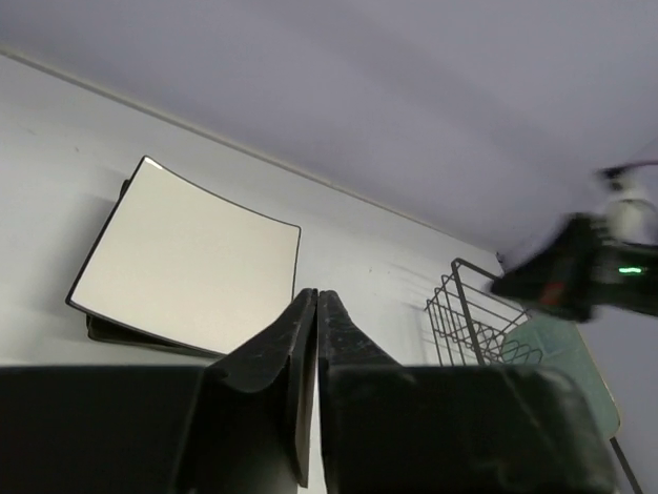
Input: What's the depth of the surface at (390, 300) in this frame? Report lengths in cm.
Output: Approximately 66.8 cm.
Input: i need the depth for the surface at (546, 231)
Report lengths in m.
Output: Close to 0.997 m.
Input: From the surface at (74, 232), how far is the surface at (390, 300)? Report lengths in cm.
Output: It comes to 44.9 cm.
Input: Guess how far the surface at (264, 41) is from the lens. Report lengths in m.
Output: 0.626 m or so.
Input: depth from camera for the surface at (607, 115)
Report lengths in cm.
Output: It's about 79.6 cm away.
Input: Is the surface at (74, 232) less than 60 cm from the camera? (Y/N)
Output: Y.
